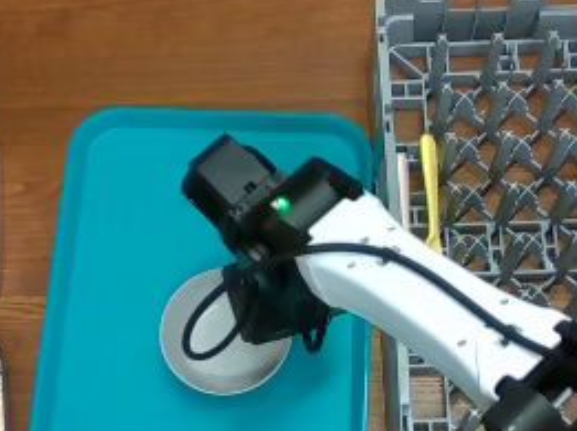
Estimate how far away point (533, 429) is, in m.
0.500
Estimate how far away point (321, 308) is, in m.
0.817
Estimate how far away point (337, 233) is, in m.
0.616
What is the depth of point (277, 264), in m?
0.649
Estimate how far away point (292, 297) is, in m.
0.740
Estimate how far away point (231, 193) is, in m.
0.705
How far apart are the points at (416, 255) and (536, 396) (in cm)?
12.4
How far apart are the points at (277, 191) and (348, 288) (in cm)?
9.1
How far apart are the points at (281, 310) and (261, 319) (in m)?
0.034
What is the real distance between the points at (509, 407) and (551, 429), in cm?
2.3
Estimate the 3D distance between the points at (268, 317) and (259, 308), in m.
0.010
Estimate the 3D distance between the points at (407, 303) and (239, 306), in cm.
26.8
